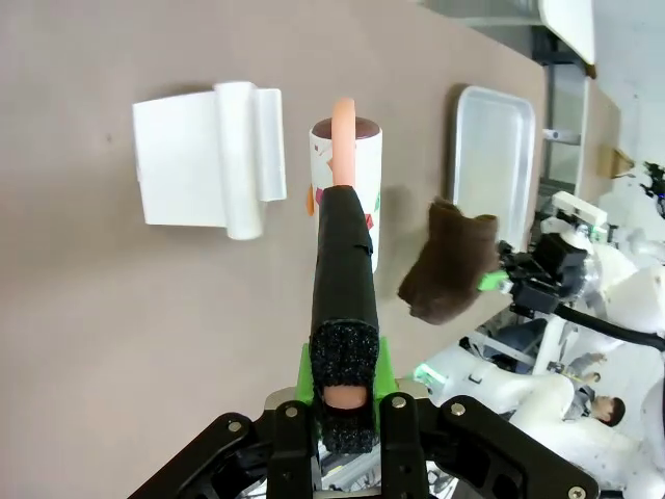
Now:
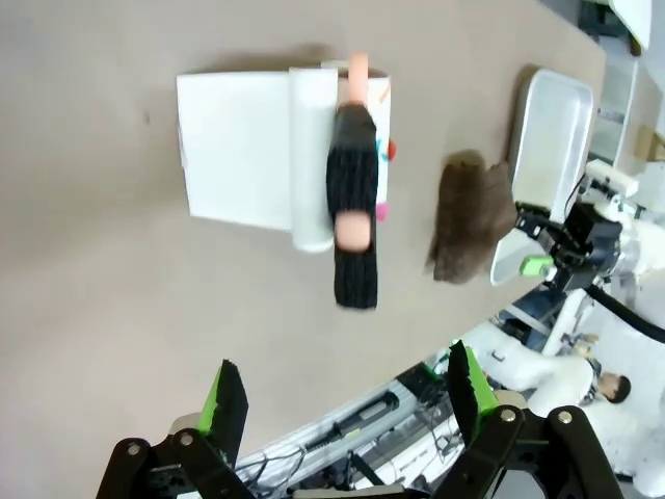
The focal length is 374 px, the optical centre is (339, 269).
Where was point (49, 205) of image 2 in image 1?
[28, 210]
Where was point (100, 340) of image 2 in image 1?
[67, 340]
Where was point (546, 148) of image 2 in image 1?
[489, 165]
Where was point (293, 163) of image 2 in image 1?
[221, 161]
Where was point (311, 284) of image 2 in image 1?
[262, 295]
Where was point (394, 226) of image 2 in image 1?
hidden
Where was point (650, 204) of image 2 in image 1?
[623, 221]
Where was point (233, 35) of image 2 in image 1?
[178, 71]
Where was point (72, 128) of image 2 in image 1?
[49, 145]
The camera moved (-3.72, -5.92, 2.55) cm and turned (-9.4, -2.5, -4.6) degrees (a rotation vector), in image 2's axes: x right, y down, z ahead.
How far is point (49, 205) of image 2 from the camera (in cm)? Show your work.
Match in image 1: (28, 210)
Lens distortion: too large to triangulate
Estimated depth ≈ 19.3 cm
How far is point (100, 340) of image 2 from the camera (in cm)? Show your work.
Match in image 1: (67, 340)
Lens distortion: too large to triangulate
Estimated depth ≈ 26.0 cm
